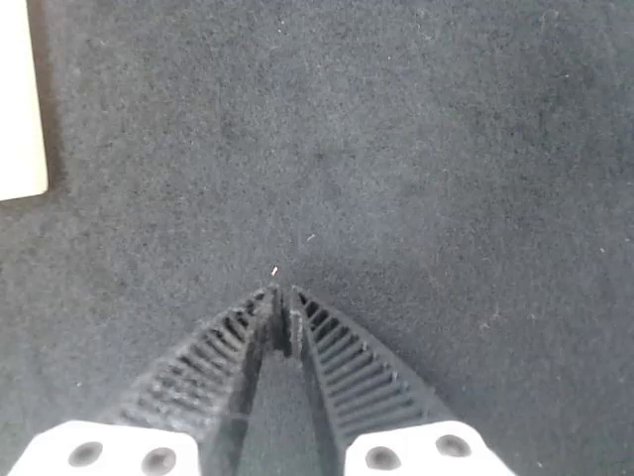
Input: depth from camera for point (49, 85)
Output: 0.142 meters.
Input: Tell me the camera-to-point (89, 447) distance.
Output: 0.074 meters.
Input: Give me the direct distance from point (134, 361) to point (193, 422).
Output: 0.061 meters.
